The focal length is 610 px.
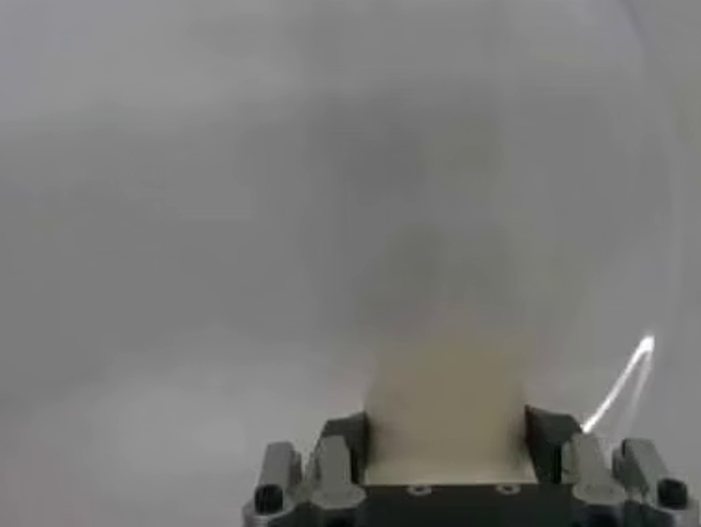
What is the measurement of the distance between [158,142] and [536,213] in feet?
0.503

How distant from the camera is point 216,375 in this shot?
0.238 metres

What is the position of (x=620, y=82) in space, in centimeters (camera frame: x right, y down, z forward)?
(12.1, -8.1, 26.4)

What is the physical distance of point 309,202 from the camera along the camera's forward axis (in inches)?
9.59

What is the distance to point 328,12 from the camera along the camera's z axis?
0.802 ft

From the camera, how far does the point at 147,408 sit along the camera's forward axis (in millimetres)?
234

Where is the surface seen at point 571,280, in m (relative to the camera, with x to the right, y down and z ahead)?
(0.098, 0.007, 0.261)

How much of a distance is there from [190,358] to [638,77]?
226 millimetres

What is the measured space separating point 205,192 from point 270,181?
0.96 inches

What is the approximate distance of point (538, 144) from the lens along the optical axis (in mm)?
259

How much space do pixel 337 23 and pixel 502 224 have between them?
104 mm

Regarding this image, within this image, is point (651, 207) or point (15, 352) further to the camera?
point (651, 207)

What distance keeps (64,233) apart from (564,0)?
0.723 ft

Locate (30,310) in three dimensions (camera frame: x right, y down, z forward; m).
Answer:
(-0.111, 0.017, 0.228)

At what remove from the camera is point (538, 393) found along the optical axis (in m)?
0.258

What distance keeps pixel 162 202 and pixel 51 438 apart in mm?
93

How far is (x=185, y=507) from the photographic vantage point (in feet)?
0.769

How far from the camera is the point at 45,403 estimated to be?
22.8 cm

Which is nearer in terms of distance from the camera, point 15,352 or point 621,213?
point 15,352

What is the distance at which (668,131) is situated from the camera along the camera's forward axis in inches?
10.60
